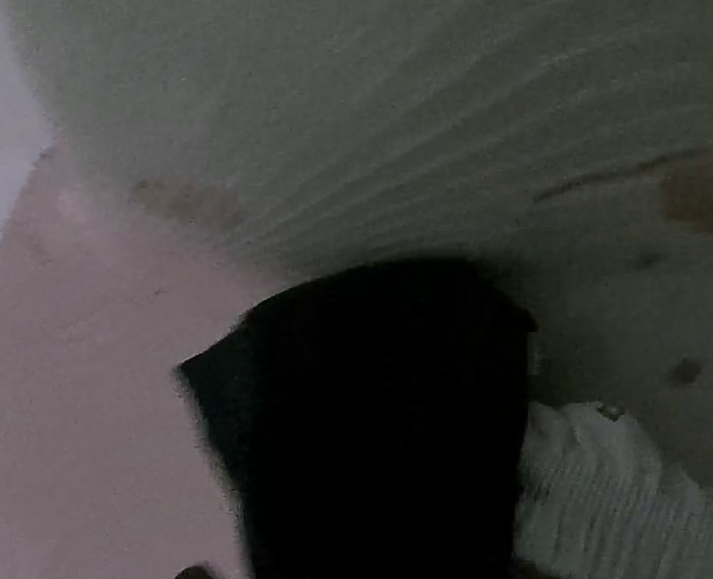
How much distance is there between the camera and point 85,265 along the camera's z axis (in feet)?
1.944

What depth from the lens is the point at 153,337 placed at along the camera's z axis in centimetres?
57.2

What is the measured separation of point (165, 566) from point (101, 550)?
0.280 ft

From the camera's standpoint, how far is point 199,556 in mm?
528

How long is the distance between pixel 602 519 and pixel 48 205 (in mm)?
699

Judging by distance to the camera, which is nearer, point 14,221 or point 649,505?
point 649,505

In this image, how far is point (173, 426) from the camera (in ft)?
1.819

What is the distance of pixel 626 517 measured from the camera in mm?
107

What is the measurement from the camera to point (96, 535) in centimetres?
54.1

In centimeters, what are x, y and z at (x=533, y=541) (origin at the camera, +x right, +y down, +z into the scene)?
(4.2, 5.9, 11.4)

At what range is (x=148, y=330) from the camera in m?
0.574

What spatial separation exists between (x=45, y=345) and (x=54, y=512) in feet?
0.653

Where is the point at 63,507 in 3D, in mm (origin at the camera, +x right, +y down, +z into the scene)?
(-356, 238, 548)

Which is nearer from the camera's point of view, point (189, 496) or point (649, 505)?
point (649, 505)

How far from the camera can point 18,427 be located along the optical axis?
0.565 metres

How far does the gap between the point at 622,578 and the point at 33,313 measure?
0.671 m

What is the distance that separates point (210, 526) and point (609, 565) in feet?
1.696

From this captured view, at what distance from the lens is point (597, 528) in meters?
0.108

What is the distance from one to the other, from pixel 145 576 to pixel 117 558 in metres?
0.040

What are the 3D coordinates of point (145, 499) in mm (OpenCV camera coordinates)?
(-241, 222, 547)
